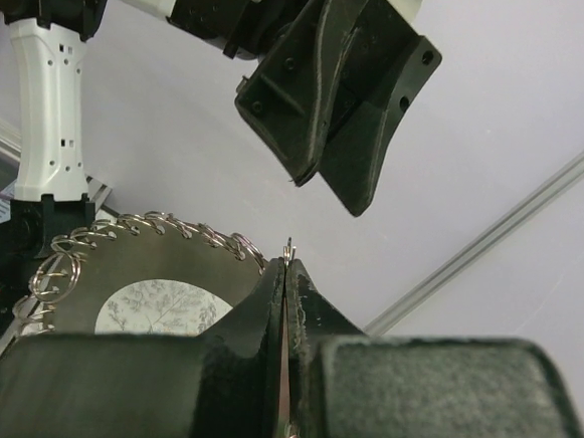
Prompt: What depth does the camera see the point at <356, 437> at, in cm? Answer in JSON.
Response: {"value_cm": 2.9}

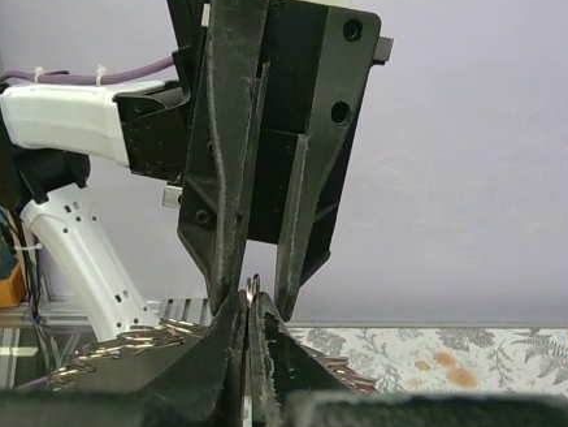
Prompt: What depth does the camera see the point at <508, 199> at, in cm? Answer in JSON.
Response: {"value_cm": 80.5}

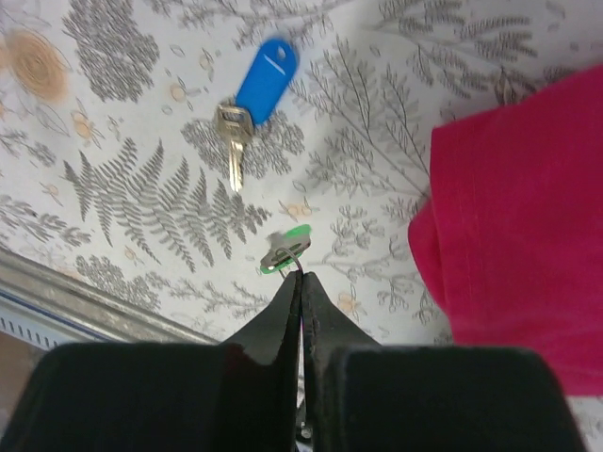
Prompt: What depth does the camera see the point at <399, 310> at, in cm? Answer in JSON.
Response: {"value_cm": 25.0}

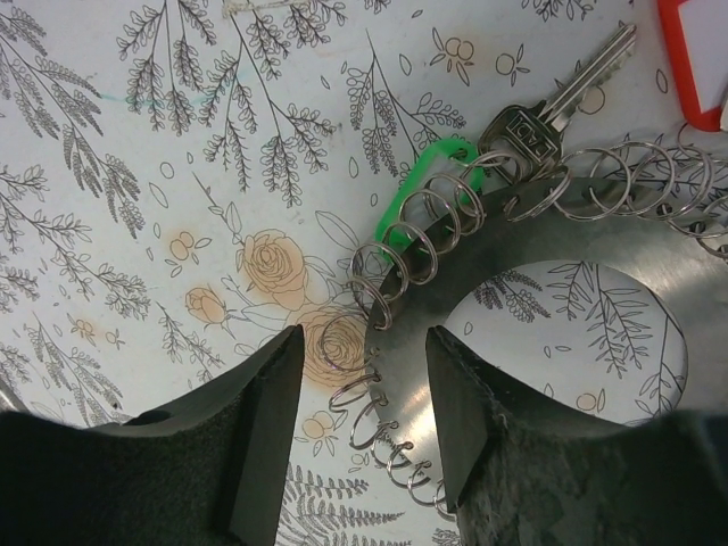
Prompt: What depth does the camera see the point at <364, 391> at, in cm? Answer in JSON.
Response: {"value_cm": 18.8}

